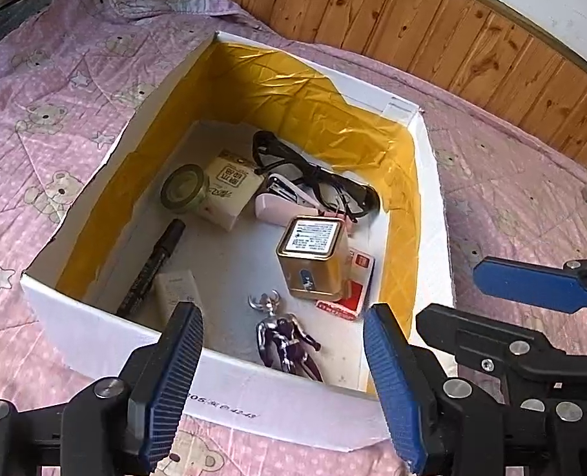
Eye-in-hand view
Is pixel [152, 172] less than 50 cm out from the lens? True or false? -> True
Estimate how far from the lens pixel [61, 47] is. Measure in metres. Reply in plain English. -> The depth of pixel [61, 47] is 0.446 m.
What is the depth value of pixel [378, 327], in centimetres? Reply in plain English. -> The distance between the lens and pixel [378, 327] is 11.0 cm.
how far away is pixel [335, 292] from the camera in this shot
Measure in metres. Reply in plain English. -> The depth of pixel [335, 292] is 0.323 m.
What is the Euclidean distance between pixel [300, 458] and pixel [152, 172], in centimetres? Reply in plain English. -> The 3D distance between pixel [300, 458] and pixel [152, 172] comes to 26.3 cm.
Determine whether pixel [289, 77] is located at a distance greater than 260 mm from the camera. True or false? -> True
